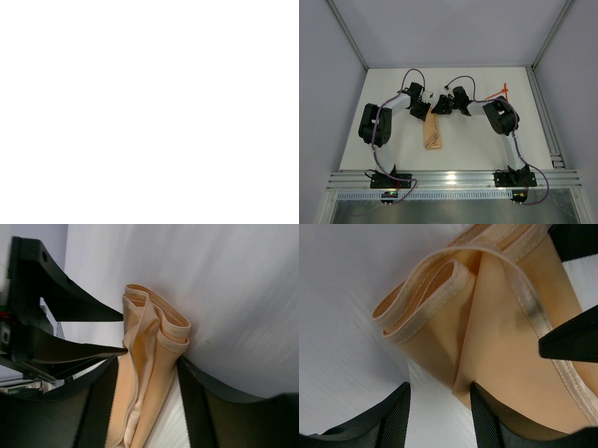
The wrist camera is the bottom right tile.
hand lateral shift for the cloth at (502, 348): Right: 3.6 cm.
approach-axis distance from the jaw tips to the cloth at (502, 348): 0.6 cm.
